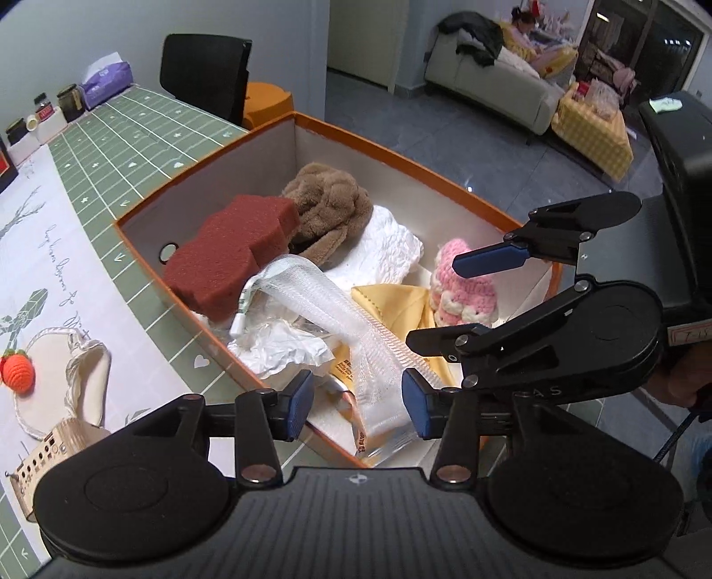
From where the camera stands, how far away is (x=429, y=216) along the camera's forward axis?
0.296 meters

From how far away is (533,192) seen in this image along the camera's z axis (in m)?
1.683

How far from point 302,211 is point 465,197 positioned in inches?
5.58

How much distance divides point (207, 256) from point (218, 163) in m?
0.103

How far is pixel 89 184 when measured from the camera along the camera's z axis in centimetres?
39.6

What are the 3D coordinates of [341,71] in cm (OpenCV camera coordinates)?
(-13.6, -189.6, 233.7)

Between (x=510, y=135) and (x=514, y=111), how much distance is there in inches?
7.69

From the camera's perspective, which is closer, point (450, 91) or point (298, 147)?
point (298, 147)

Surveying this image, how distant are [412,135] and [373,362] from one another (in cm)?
196.2

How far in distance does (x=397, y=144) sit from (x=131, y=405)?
6.138ft

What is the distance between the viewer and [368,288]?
258 mm

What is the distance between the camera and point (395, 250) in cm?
29.4

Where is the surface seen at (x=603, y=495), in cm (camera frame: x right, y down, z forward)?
(4.7, 3.8, 4.2)

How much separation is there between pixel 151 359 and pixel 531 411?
307mm

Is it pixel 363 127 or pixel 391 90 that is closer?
pixel 363 127

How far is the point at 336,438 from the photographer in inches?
9.72

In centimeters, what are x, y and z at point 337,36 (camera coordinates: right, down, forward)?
(-15.9, -205.4, 202.8)

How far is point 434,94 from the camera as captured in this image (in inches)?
87.60

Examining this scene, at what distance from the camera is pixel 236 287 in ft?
0.682

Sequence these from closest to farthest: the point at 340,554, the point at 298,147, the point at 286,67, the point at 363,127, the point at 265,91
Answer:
1. the point at 340,554
2. the point at 298,147
3. the point at 265,91
4. the point at 286,67
5. the point at 363,127

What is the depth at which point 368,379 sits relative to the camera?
7.54 inches

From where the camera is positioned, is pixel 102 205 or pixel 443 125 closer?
pixel 102 205

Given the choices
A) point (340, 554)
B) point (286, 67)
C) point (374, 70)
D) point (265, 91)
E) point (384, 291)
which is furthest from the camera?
point (374, 70)
